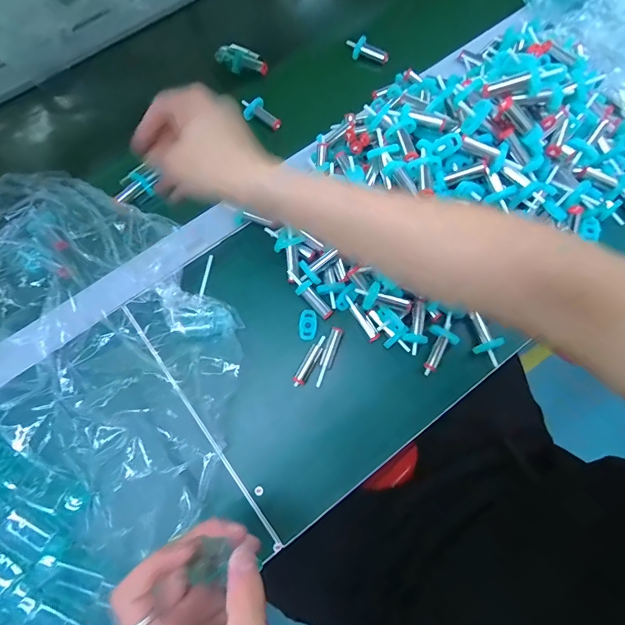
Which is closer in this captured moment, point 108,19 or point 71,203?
point 71,203

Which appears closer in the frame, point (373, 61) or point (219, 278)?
point (219, 278)

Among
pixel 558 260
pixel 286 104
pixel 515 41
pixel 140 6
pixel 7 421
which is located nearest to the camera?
pixel 558 260

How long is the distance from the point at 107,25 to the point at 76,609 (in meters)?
0.675

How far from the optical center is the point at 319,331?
411 mm

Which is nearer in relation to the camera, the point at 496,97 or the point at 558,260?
the point at 558,260

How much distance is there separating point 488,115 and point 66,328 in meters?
0.460

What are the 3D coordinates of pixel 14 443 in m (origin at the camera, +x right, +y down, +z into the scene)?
(-0.280, 0.123, 0.361)

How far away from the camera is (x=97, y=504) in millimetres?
361

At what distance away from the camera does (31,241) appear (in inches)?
16.33

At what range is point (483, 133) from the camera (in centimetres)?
36.7

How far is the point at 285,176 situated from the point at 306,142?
757 mm

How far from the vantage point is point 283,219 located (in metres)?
0.320

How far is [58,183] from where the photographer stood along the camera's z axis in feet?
1.477

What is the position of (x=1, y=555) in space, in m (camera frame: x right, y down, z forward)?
(-0.282, 0.220, 0.347)

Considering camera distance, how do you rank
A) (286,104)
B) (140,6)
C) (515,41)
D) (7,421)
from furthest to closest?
(286,104) → (140,6) → (515,41) → (7,421)

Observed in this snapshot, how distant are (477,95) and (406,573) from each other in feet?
1.742

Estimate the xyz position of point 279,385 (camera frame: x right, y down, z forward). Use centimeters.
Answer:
(-3.6, 7.8, 41.3)

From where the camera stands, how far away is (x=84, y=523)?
35.4 cm

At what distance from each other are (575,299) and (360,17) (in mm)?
782

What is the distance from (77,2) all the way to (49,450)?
21.91 inches

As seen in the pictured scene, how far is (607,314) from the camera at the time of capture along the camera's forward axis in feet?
0.776

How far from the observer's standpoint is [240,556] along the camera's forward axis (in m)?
0.245
